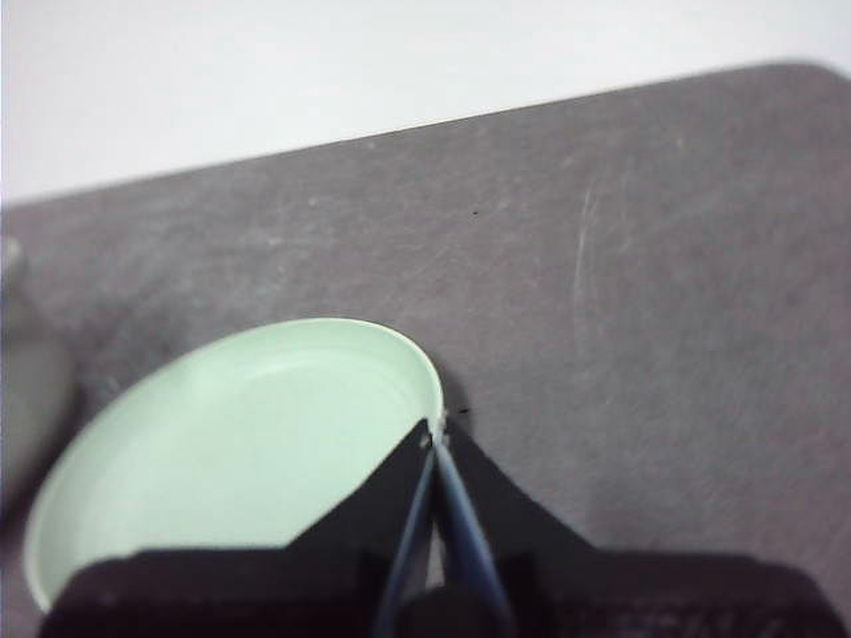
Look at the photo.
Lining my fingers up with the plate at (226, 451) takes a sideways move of eleven centimetres to the left.
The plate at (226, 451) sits thirty-two centimetres from the camera.
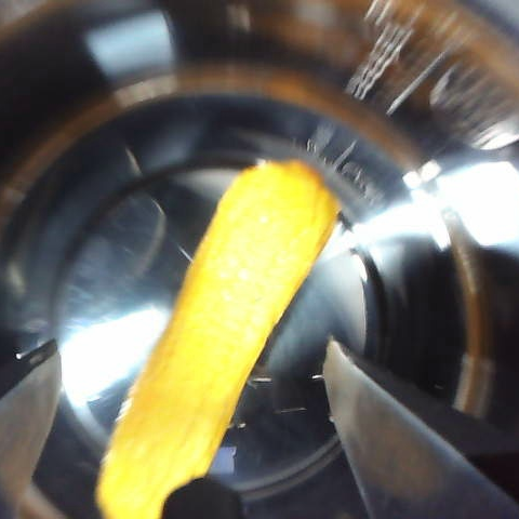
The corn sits fifteen centimetres from the camera.
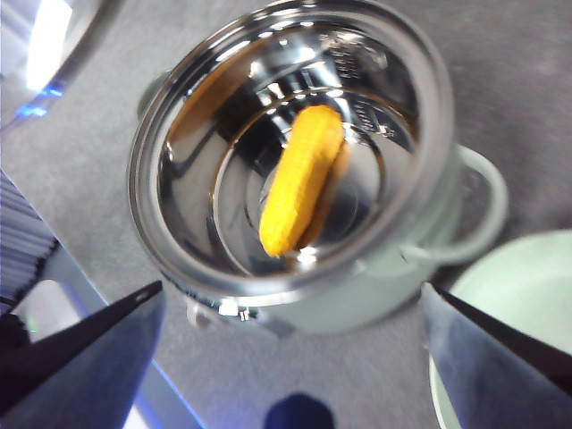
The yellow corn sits thirty-one centimetres from the camera.
